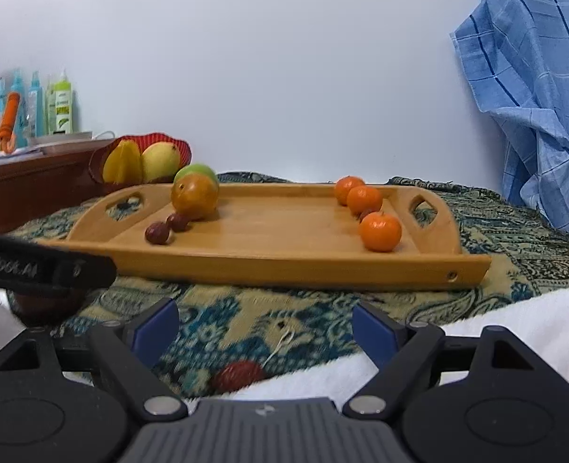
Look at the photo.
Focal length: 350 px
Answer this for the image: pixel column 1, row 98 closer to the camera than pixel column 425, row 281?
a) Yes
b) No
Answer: b
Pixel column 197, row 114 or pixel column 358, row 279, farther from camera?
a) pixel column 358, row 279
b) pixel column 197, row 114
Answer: b
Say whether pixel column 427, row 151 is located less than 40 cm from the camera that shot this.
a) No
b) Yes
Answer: a
